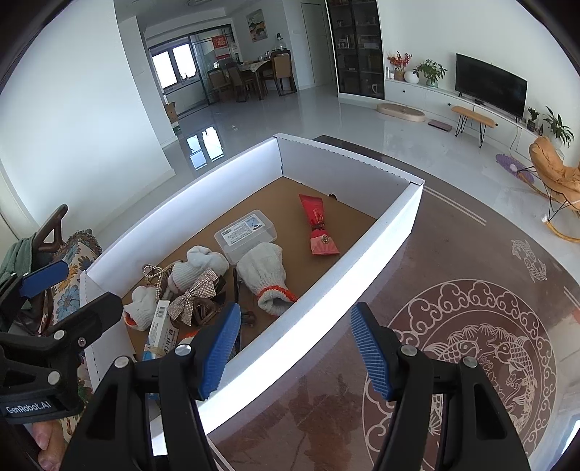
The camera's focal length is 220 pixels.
[request] I'm trying to figure out if the red pouch located at (319, 228) or the blue-white carton located at (161, 331) is closer to the camera. Which?
[reply] the blue-white carton
[request] Work out how far the dark table located at (471, 326) is from the camera's viewpoint.
[reply] 19.6 centimeters
[request] Depth estimate for the rhinestone bow located at (195, 293), please.
[reply] 22.3 centimeters
[request] Which has the larger distance to the camera, point (371, 110) or point (314, 429)?
[reply] point (371, 110)
[request] Please report the distance between the lens and point (354, 103).
[reply] 251.0 centimeters
[request] how far apart the red pouch located at (319, 228) and the rhinestone bow located at (195, 293)
[reply] 17.8 centimeters
[request] Point (365, 88) is how far from the camera?
[reply] 239.5 centimeters
[request] Give the range difference of point (467, 153) relative to point (120, 254).
[reply] 114.0 centimeters
